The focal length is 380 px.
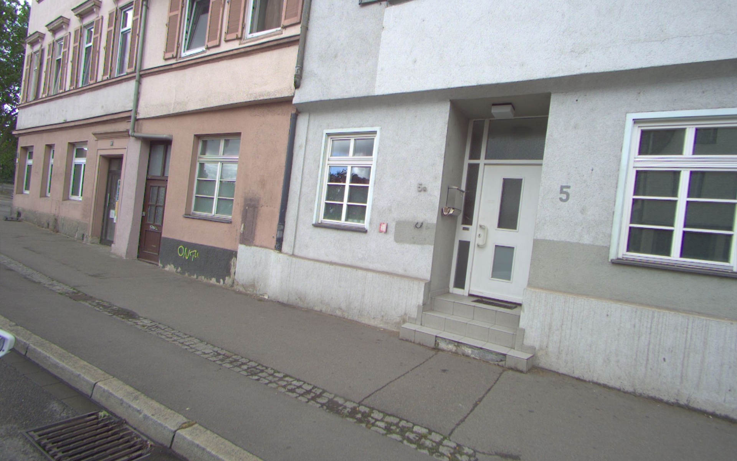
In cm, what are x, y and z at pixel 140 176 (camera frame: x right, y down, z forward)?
(-595, -159, 981)

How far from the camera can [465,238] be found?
632cm

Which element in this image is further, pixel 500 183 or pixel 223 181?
pixel 223 181

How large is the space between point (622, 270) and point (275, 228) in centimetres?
556

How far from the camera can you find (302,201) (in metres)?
7.07

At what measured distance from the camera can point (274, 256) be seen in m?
7.17

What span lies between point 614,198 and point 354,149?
3959 millimetres

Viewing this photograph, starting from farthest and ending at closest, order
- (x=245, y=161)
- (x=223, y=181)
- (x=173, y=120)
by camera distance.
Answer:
(x=173, y=120)
(x=223, y=181)
(x=245, y=161)

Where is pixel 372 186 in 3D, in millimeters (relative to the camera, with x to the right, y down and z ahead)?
(44, -870, 6299)

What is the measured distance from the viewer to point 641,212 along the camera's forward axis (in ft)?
14.5

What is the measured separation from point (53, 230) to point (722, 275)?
1685 centimetres

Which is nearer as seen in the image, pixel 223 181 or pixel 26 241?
pixel 223 181

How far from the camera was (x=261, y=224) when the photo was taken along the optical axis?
24.5ft

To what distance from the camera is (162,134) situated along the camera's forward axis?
928cm

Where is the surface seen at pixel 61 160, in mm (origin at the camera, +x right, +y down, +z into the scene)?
(-10357, -2606, 12730)

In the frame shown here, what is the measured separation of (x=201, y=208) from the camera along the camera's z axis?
8739 mm

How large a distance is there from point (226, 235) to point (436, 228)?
182 inches

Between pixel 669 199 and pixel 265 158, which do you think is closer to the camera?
pixel 669 199

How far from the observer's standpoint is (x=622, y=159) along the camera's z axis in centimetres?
446

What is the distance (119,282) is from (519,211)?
7685 millimetres

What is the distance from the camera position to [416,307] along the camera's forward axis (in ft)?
18.1

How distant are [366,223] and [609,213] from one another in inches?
137

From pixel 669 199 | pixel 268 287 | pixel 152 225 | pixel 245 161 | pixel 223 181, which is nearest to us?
pixel 669 199
